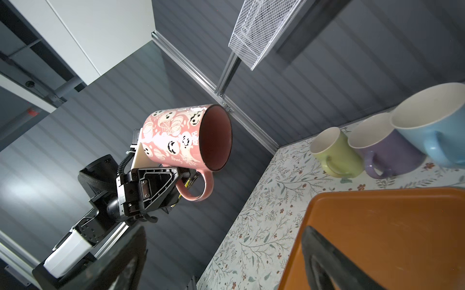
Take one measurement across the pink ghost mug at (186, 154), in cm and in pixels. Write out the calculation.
Physical size ≈ 12.6 cm
Edge pixels: (150, 159), (231, 149)
Size in pixels = √((231 − 150)² + (159 − 149)²) = 82 px
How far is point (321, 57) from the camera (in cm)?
48.8
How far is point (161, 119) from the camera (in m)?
0.24
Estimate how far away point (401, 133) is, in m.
0.26
